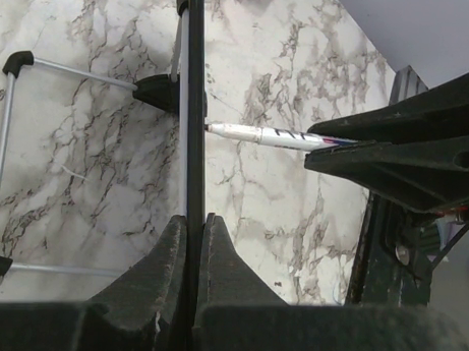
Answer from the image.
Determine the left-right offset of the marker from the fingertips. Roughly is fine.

0.04 m right

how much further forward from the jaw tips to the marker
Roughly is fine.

roughly 0.08 m

